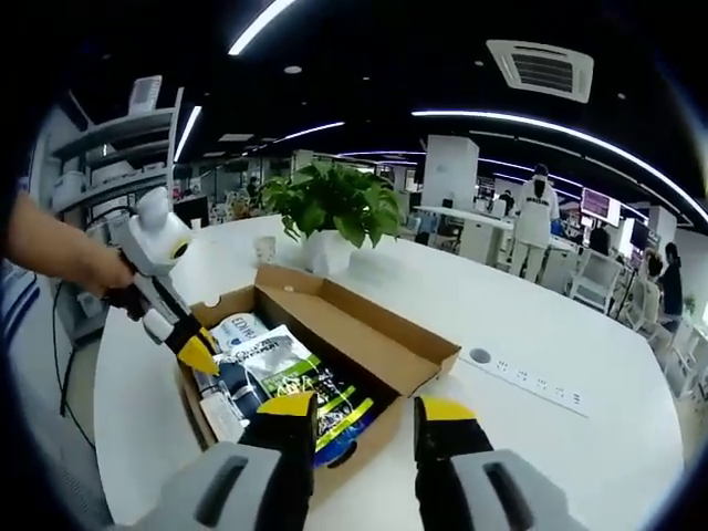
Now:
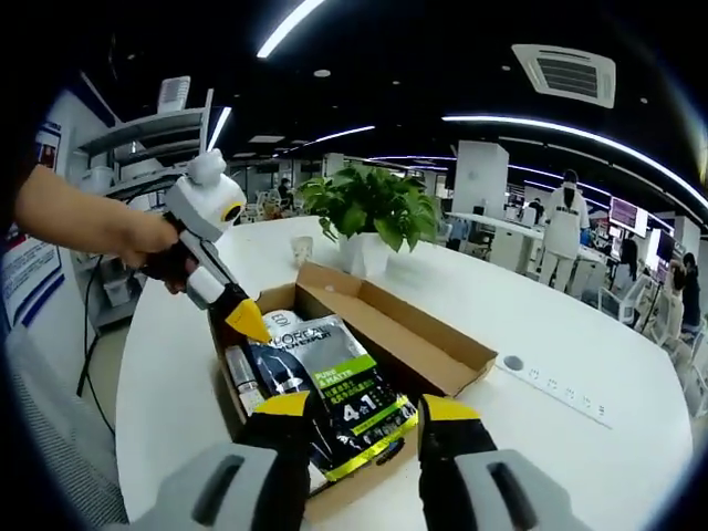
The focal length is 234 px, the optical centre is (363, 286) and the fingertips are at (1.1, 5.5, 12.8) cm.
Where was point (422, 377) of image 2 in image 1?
[373, 375]
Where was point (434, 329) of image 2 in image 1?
[396, 325]
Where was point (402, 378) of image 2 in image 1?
[356, 377]
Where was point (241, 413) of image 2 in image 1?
[201, 421]
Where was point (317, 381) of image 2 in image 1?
[266, 387]
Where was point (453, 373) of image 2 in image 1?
[413, 369]
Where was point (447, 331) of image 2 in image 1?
[410, 327]
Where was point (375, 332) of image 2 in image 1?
[332, 333]
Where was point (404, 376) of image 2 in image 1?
[358, 375]
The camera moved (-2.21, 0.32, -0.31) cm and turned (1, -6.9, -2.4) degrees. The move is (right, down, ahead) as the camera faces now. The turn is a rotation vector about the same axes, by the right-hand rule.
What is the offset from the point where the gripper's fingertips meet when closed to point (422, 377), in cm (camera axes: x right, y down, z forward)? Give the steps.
Match in image 1: (373, 375)
Lens distortion: too large to triangulate
Estimated depth ≈ 20.2 cm
Right of the camera ≈ 5.4 cm
Down from the camera ≈ 8.5 cm
Offset = (right, down, depth) − fingertips = (5.4, 8.5, 20.2) − (1.1, 5.5, 12.8) = (4.3, 3.0, 7.4) cm
Between the fingers? no
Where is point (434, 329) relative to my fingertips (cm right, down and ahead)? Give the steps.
Match in image 1: (396, 325)
Lens distortion: too large to triangulate
Estimated depth ≈ 35.7 cm
Right of the camera ≈ 11.2 cm
Down from the camera ≈ 6.8 cm
Offset = (right, down, depth) − fingertips = (11.2, 6.8, 35.7) − (1.1, 5.5, 12.8) = (10.1, 1.3, 22.9) cm
Between the fingers? no
